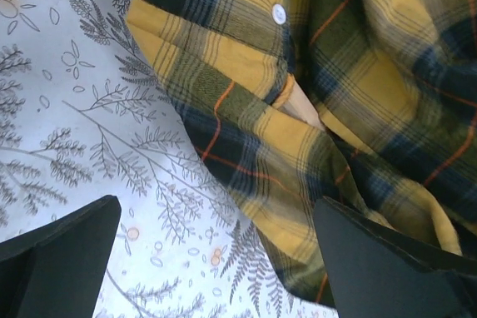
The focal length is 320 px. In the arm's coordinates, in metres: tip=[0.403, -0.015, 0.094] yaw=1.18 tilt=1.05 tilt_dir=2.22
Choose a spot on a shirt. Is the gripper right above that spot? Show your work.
Shirt: at (330, 83)
Going straight down, the gripper lands at: (130, 188)
Error right in the image ≈ 0.133 m
Error up in the image ≈ 0.077 m
Image right, in the arm's axes = (cos(yaw), sin(yaw)) = (cos(1.18), sin(1.18)) = (0.381, 0.925)
Image up, in the arm's axes = (-sin(yaw), cos(yaw)) = (-0.925, 0.381)
Move = error right × image right + error up × image up = 0.133 × (0.381, 0.925) + 0.077 × (-0.925, 0.381) = (-0.021, 0.152) m
New position = tip + move = (0.403, -0.015) + (-0.021, 0.152) = (0.382, 0.137) m
Distance to move = √((-0.021)² + 0.152²) = 0.153 m
Lined up (within 0.02 m)? 0.153 ≥ 0.02, so no
